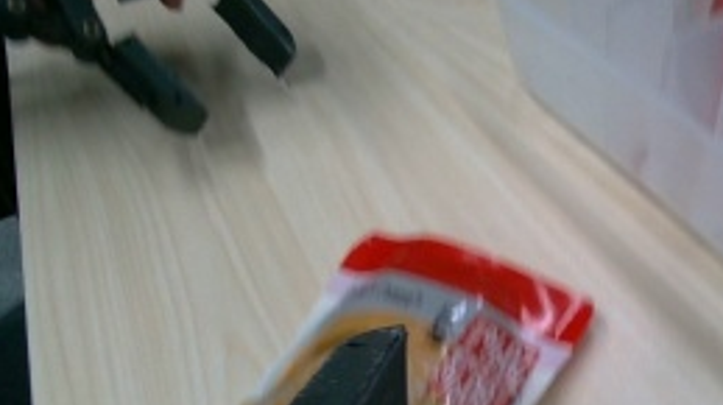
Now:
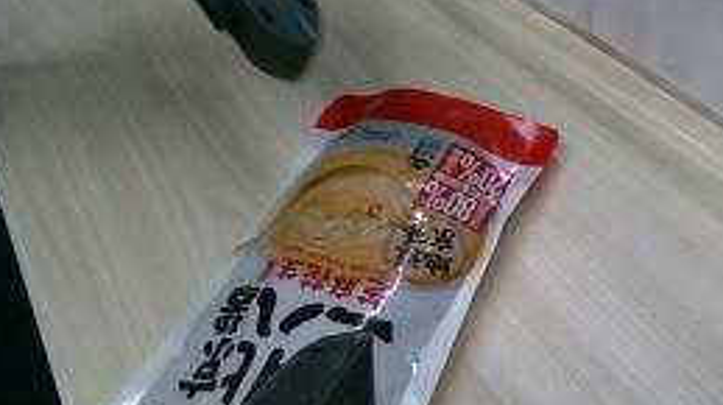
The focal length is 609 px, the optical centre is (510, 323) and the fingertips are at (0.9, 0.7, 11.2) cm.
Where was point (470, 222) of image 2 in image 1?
out of view
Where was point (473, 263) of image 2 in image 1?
out of view
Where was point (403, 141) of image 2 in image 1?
[425, 305]
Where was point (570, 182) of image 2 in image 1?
[603, 365]
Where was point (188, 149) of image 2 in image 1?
[213, 273]
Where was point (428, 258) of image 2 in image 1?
out of view
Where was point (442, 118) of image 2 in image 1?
[470, 277]
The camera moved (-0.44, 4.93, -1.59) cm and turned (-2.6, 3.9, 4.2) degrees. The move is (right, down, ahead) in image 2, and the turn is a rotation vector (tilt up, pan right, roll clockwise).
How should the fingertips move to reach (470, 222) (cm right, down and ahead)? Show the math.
In image 1: out of view, so can't triangulate
Depth by eye ≈ 18.4 cm
Right of the camera = (x - centre x) × depth / focal length = (470 - 510) × 18.4 / 609 = -1.2 cm
Down from the camera = (y - centre y) × depth / focal length = (222 - 323) × 18.4 / 609 = -3.1 cm
Offset = (right, down, depth) - fingertips = (-1.2, -3.1, 18.4) - (0.9, 0.7, 11.2) = (-2.1, -3.8, 7.2) cm
Is that point where the fingertips would close? no
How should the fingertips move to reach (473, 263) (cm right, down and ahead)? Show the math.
In image 1: out of view, so can't triangulate
Depth by eye ≈ 17.8 cm
Right of the camera = (x - centre x) × depth / focal length = (473 - 510) × 17.8 / 609 = -1.1 cm
Down from the camera = (y - centre y) × depth / focal length = (263 - 323) × 17.8 / 609 = -1.8 cm
Offset = (right, down, depth) - fingertips = (-1.1, -1.8, 17.8) - (0.9, 0.7, 11.2) = (-2.0, -2.5, 6.6) cm
Is that point where the fingertips would close? no
